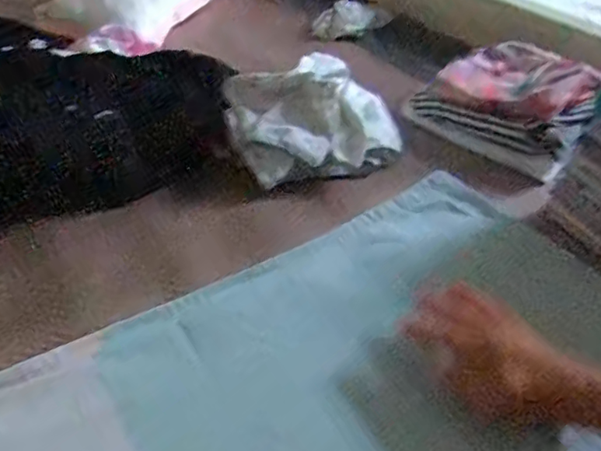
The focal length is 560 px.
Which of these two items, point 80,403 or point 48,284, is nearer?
point 80,403

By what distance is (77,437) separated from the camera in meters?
0.45

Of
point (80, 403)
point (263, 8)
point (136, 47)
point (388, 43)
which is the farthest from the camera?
point (263, 8)

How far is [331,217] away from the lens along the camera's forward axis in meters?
0.71

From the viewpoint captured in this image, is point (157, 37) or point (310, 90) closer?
point (310, 90)

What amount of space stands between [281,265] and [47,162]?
32.4cm

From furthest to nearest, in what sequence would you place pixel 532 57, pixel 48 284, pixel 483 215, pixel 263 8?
pixel 263 8
pixel 532 57
pixel 483 215
pixel 48 284

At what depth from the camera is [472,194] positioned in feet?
2.21

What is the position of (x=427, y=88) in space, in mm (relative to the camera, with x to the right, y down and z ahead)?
(192, -208, 841)

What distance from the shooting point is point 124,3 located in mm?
1017

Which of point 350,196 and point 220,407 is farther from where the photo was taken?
point 350,196

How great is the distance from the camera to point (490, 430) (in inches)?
17.58

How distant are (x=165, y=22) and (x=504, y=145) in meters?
0.69

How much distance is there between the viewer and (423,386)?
1.562ft

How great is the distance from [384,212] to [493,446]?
0.30m

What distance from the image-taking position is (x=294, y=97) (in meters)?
0.72

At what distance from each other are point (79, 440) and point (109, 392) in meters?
0.04

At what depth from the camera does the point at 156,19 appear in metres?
1.04

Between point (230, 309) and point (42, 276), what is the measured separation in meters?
0.22

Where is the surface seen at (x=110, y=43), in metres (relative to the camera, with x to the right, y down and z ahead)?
(-0.339, -0.323, 0.987)

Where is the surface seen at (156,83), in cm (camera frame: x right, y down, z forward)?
(-21.2, -21.0, 82.0)

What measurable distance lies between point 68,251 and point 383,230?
364mm

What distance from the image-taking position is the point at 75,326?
55.5 centimetres
